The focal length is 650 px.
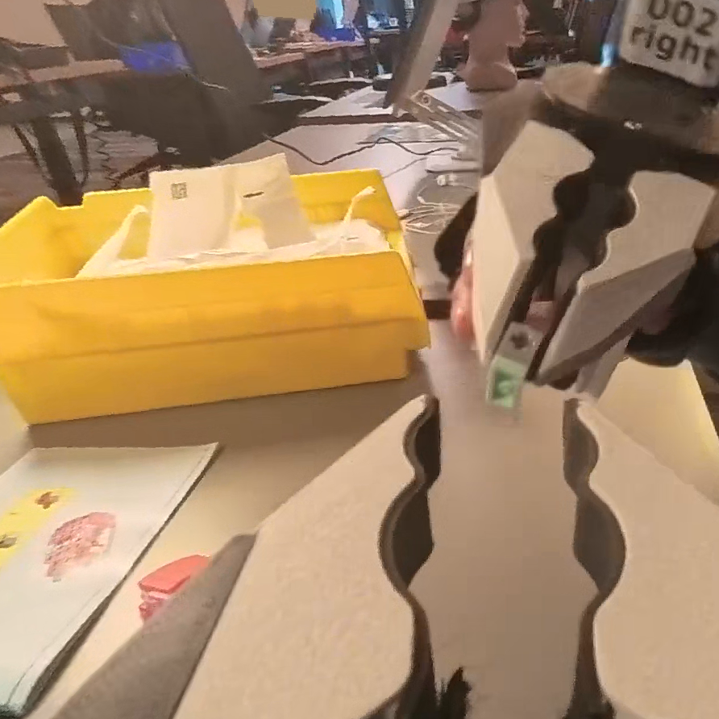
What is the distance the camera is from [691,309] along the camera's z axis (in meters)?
0.276

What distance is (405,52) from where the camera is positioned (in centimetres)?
103.1

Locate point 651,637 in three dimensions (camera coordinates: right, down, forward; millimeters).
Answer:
(35, 33, 67)

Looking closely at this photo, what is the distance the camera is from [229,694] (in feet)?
0.234

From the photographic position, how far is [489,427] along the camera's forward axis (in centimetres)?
41.6

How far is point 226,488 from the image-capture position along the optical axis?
1.313ft

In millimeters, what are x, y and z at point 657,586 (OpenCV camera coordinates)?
(39, 30, 75)

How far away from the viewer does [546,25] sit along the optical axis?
12.311 ft

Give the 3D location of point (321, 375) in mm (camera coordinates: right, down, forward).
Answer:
(-21, 16, 495)

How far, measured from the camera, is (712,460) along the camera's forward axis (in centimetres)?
34.4

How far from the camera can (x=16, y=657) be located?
30.1 centimetres

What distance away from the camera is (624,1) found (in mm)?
232
